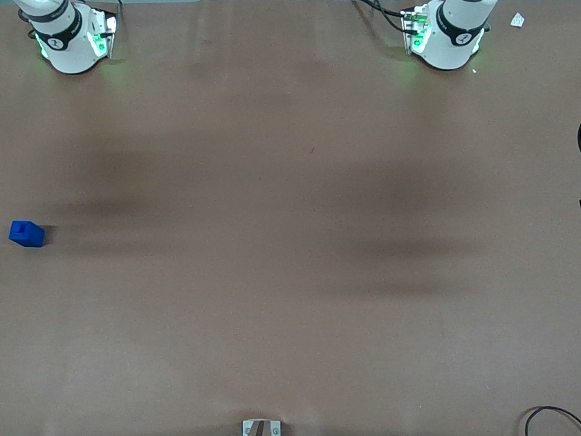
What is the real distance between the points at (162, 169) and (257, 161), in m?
0.248
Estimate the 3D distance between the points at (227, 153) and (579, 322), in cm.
91.4
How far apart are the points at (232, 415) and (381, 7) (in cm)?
114.1
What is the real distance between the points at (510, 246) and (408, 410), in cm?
46.3
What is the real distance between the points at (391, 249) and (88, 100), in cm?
90.7
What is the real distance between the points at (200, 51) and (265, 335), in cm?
80.7
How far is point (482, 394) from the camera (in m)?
0.983
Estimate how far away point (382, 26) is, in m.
1.336
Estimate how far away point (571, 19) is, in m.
1.336
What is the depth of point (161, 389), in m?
0.998
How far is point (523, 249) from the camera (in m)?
1.099
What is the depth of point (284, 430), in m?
0.953
